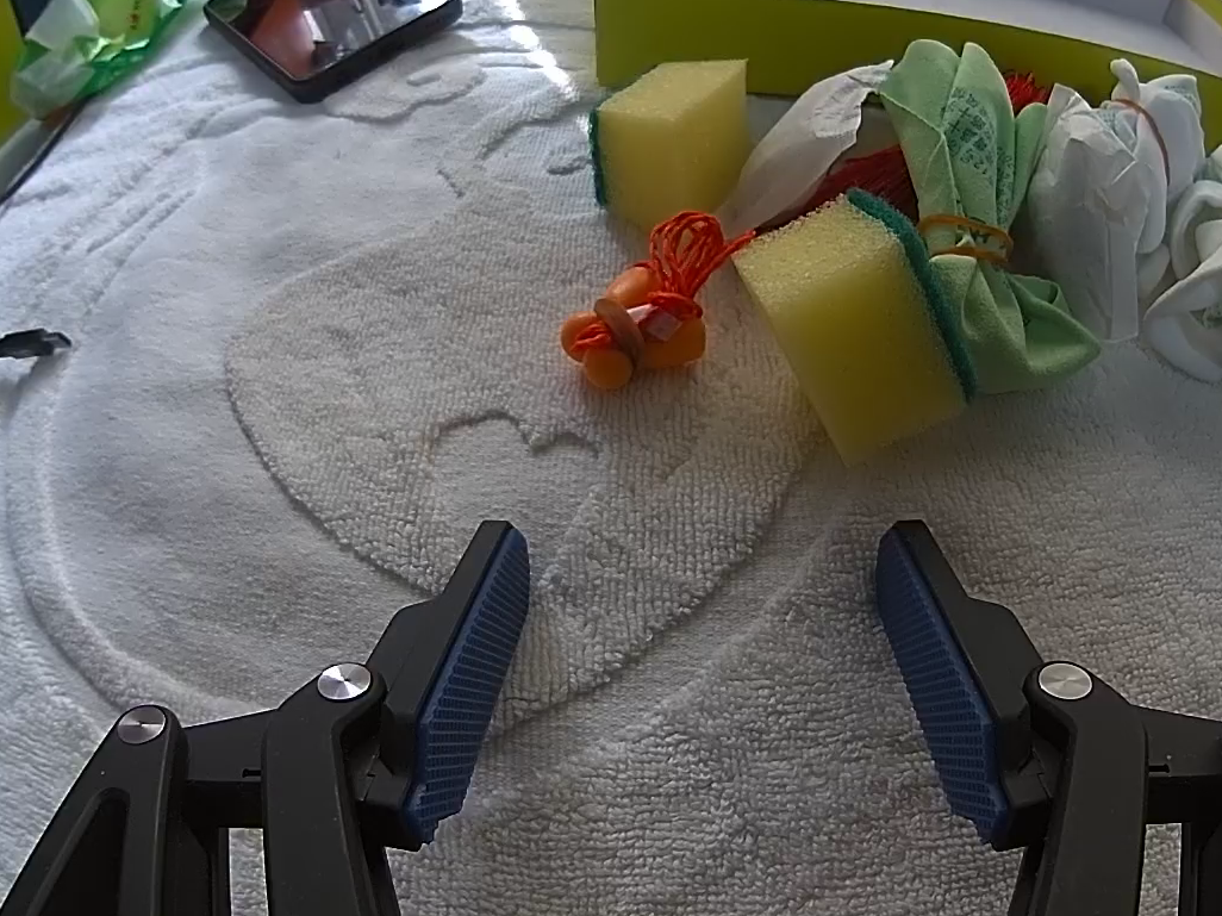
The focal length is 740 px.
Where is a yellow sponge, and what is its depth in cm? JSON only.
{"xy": [843, 284], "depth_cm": 11.2}
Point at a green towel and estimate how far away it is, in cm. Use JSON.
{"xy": [970, 154], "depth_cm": 14.9}
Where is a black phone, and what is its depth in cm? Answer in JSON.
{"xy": [320, 14], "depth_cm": 25.1}
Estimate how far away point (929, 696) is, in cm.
8.7
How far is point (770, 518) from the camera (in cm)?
12.7
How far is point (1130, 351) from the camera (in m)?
0.155
